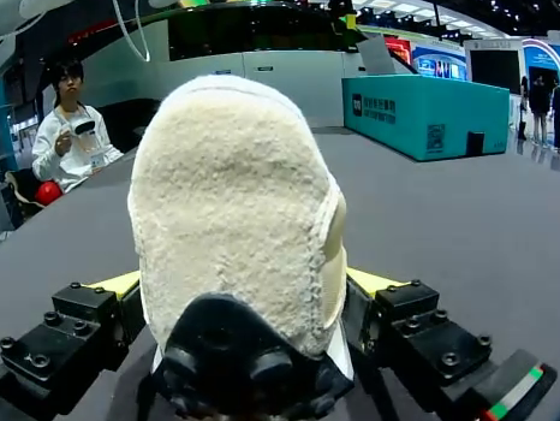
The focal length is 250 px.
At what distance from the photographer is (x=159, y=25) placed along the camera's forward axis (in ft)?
6.18

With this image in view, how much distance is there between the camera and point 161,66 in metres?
2.05

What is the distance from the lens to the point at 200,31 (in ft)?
6.52

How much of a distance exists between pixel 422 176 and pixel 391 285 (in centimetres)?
29.7

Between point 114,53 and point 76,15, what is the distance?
3.251 ft

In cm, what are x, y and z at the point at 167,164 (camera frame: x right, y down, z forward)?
(-2.2, -0.9, 4.7)

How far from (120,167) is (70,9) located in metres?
3.37

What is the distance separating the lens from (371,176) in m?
0.33

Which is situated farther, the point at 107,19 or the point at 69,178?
the point at 107,19

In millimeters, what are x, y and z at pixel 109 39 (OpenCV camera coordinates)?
(-1847, -1881, 1875)

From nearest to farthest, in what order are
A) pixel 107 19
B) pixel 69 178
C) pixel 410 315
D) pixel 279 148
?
pixel 279 148
pixel 410 315
pixel 69 178
pixel 107 19

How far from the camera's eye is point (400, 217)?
23.2 centimetres

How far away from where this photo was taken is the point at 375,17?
4.01 m

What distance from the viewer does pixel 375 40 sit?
673 millimetres

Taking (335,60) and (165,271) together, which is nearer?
(165,271)

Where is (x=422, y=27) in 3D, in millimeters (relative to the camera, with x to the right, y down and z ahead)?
(3497, -3980, 4042)

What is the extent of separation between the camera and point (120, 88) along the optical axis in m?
2.06

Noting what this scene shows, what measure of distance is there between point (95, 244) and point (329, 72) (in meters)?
2.64

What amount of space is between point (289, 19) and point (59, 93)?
7.175 ft

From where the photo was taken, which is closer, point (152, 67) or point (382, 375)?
point (382, 375)

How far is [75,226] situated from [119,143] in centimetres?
246.8

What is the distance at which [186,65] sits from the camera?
6.852 ft

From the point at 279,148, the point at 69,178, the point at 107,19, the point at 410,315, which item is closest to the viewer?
the point at 279,148
